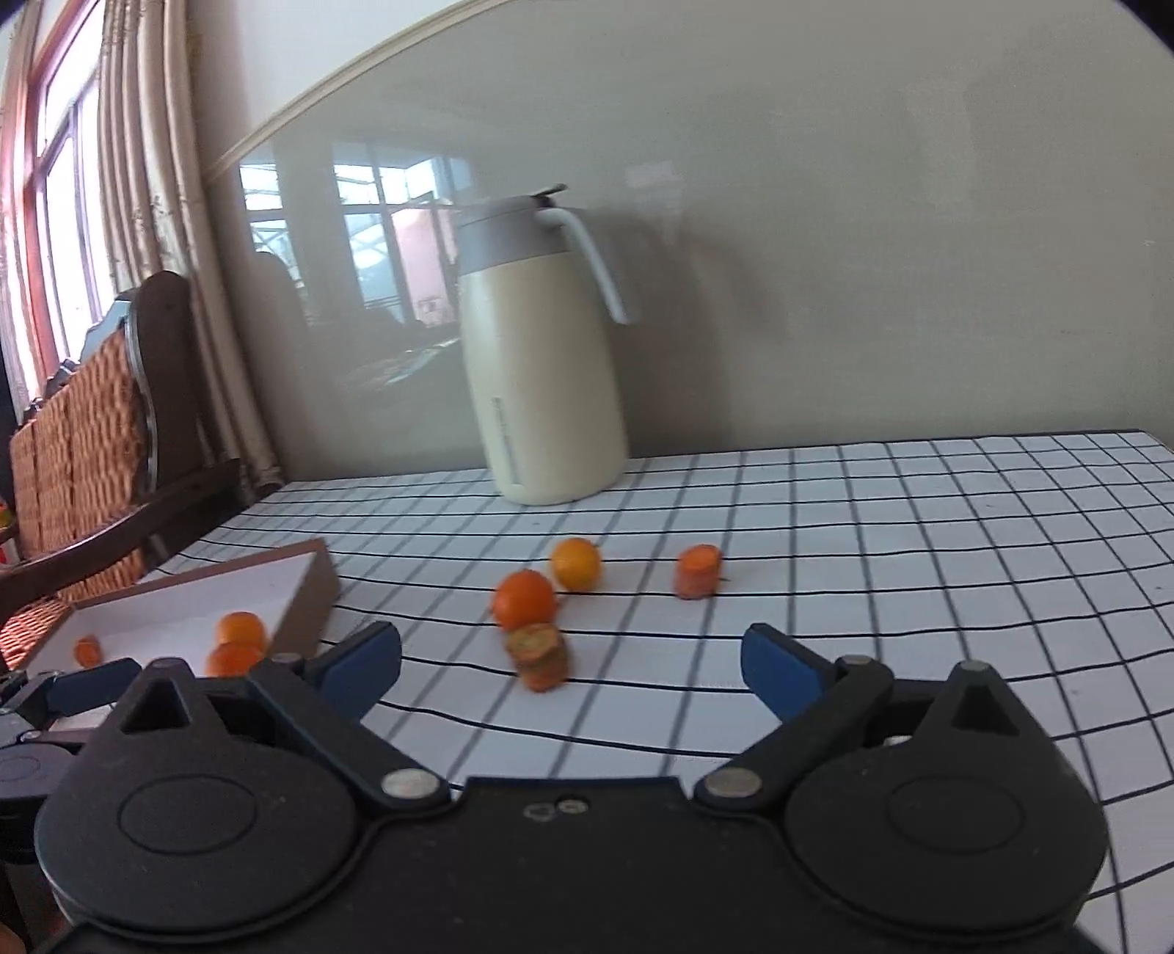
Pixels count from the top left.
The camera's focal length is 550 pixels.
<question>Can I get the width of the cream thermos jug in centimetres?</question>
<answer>12.6</answer>
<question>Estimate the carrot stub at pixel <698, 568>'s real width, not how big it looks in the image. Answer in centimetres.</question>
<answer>2.7</answer>
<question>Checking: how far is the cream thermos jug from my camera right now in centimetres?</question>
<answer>44.8</answer>
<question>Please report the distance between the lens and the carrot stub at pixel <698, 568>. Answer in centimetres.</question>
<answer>31.0</answer>
